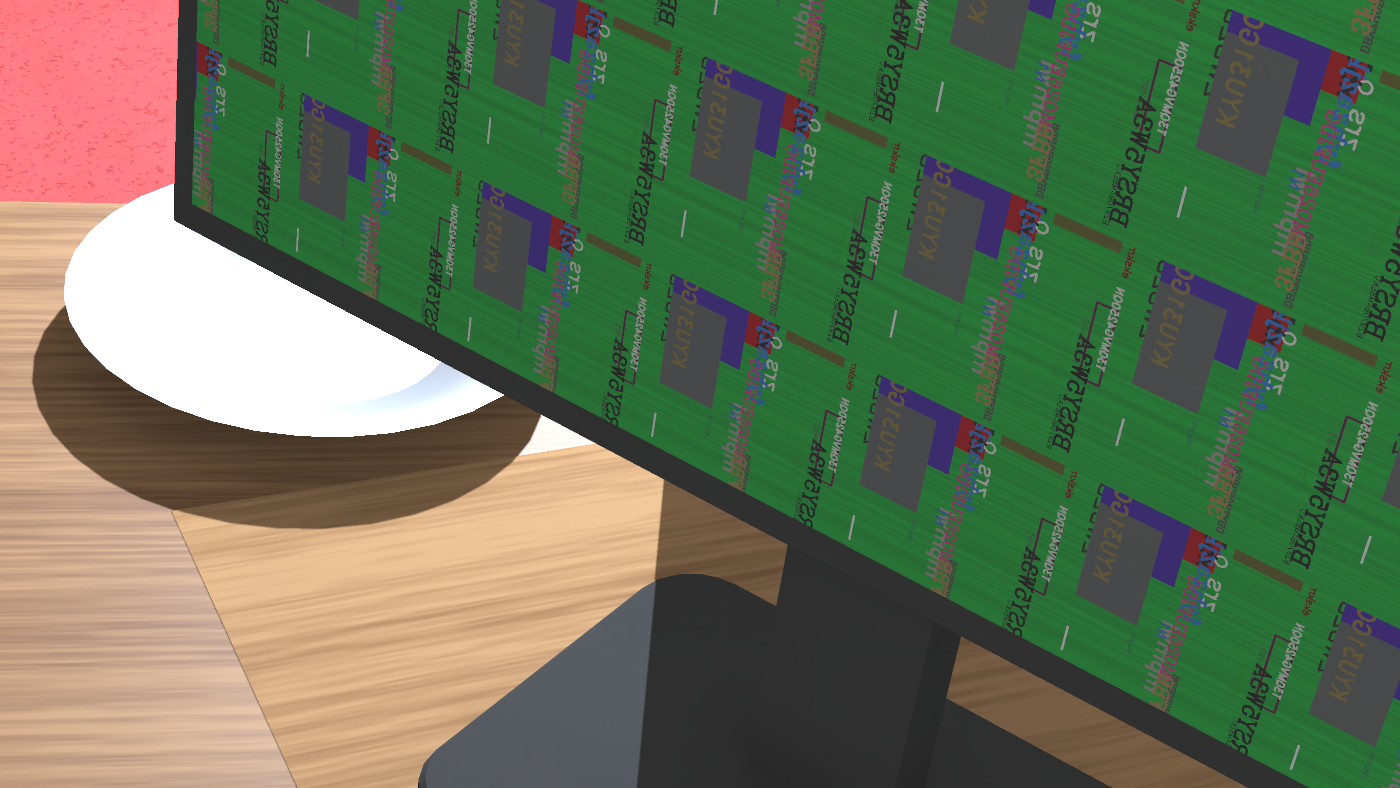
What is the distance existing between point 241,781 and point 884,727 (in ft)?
0.699

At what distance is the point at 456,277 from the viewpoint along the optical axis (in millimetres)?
893

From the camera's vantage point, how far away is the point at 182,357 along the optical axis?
1.084m

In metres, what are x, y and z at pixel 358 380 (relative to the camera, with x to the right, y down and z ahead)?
(-0.137, -0.005, 1.088)

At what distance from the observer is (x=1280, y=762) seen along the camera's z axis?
2.557ft

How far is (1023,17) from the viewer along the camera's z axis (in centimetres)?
72.6

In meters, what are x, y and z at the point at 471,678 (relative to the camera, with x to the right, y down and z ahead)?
(-0.080, 0.100, 0.956)

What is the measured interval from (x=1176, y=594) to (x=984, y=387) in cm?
8.0

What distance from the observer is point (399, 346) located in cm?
111.2

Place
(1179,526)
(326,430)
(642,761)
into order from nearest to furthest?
(1179,526)
(642,761)
(326,430)

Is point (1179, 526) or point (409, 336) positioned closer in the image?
point (1179, 526)

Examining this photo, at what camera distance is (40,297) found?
3.655 feet

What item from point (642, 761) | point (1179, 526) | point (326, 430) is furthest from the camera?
point (326, 430)

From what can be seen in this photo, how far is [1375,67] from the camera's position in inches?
26.50

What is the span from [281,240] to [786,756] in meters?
0.246

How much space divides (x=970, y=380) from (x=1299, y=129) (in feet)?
0.446

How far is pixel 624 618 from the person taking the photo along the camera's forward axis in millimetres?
978

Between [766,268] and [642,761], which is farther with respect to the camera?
[642,761]

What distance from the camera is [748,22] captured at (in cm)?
78.0

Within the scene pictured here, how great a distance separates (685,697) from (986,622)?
0.159m

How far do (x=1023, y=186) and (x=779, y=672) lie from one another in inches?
8.62

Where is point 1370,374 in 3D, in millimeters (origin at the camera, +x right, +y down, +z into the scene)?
(175, -5, 710)

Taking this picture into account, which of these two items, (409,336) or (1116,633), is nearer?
(1116,633)
